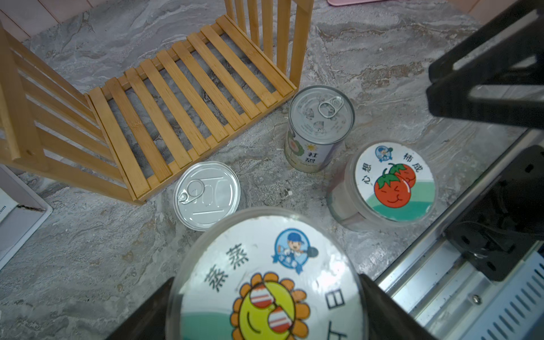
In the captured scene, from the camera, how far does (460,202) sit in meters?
0.259

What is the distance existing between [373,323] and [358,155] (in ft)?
0.495

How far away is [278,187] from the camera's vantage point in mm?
272

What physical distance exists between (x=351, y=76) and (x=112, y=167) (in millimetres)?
391

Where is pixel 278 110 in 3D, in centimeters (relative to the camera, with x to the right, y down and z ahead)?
(1.8, -9.6, 30.9)

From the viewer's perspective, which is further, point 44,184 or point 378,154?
point 44,184

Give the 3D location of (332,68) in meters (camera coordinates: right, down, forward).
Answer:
(0.115, -0.175, 0.336)

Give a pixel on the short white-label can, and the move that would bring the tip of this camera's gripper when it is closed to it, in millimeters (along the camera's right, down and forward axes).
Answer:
(205, 194), offset (-68, -29, 117)

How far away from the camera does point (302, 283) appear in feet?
0.250

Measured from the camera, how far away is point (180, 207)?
0.683 feet

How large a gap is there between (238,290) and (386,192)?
0.538ft

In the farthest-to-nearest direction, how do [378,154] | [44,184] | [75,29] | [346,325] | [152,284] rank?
[75,29], [44,184], [152,284], [378,154], [346,325]

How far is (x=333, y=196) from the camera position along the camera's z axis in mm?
237

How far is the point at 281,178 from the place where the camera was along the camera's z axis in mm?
276

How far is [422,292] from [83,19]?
2.395ft

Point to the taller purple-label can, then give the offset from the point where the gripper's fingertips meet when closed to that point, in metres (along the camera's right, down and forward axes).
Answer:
(319,118), offset (0.059, -0.109, 0.119)

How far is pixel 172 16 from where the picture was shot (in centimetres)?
38.8

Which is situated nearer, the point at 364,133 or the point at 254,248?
the point at 254,248

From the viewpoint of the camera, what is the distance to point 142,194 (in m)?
0.252
